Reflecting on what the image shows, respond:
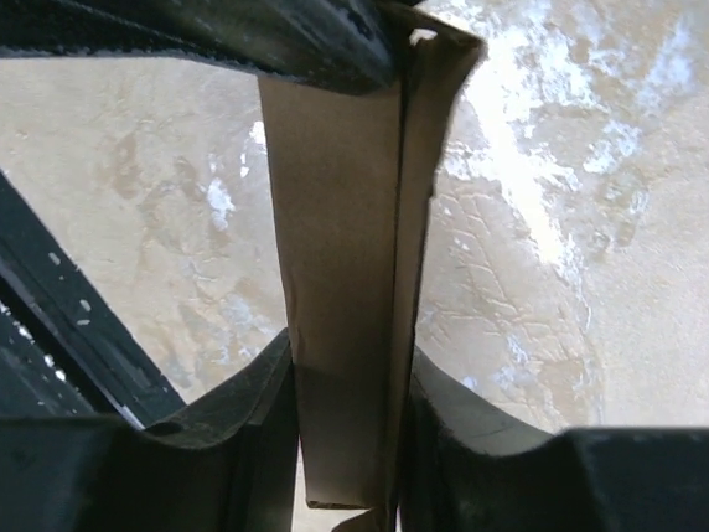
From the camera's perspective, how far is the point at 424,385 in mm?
94

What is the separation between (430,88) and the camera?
63 millimetres

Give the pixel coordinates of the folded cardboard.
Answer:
(340,217)

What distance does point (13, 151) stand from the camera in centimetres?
19.2

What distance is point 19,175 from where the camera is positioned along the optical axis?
195mm

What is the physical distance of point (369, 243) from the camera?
7.9cm

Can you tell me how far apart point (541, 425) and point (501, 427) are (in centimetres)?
17.2

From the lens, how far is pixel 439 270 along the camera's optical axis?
199 mm

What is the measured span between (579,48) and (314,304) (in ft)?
0.460

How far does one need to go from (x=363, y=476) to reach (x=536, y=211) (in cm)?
11.8

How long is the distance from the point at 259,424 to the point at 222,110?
0.459 ft

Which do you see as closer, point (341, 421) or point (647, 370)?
point (341, 421)

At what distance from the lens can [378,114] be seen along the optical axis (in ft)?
0.219

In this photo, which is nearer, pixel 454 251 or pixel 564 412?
pixel 454 251

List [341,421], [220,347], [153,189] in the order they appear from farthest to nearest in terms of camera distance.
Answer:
1. [220,347]
2. [153,189]
3. [341,421]

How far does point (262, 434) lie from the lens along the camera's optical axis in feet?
0.232

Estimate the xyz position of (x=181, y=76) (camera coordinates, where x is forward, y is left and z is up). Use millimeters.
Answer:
(178, 63, 69)

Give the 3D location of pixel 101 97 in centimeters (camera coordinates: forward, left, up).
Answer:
(18.2, 9.5, 6.3)
